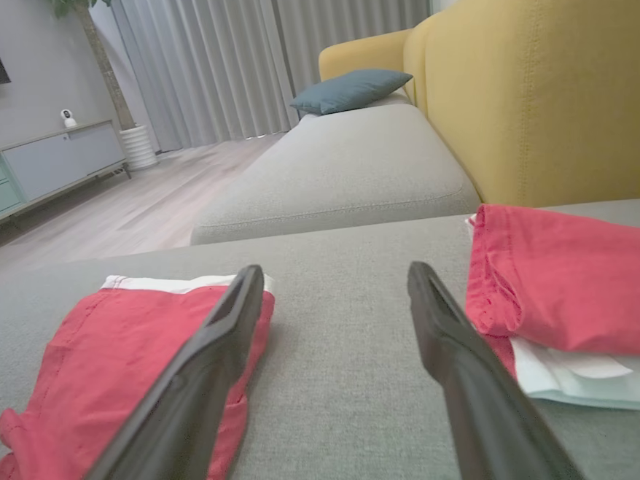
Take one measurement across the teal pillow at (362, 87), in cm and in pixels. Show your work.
Real span ~ 54.6 cm
Edges: (297, 109), (405, 73)
Apparent span = sqrt((405 - 297)**2 + (109 - 73)**2) = 114 px
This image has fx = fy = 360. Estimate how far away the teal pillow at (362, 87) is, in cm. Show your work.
Depth = focal length * real span / apparent span = 360 * 54.6 / 114 = 172.4 cm
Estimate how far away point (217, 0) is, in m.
3.33
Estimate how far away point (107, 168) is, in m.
2.81
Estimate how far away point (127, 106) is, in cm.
333.2
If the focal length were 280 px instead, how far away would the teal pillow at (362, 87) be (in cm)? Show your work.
Depth = focal length * real span / apparent span = 280 * 54.6 / 114 = 134.1 cm
